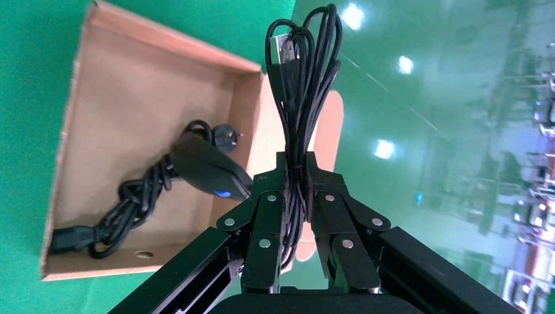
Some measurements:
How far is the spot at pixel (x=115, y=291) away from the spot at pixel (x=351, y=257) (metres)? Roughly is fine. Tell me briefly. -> Going straight from the spot at pixel (x=115, y=291) to the spot at pixel (x=351, y=257) covers 0.33 metres.
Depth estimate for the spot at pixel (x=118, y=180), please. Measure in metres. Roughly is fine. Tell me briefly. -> The camera is separated from the spot at pixel (x=118, y=180) by 0.30 metres.
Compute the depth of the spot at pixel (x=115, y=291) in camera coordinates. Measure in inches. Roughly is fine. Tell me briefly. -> In this image, the depth of the spot at pixel (x=115, y=291) is roughly 12 inches.
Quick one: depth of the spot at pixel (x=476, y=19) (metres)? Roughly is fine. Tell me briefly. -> The z-distance from the camera to the spot at pixel (x=476, y=19) is 2.35 metres.
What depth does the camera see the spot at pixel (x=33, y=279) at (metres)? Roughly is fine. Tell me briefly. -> The z-distance from the camera to the spot at pixel (x=33, y=279) is 0.26 metres.
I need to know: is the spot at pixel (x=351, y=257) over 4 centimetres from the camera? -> Yes.
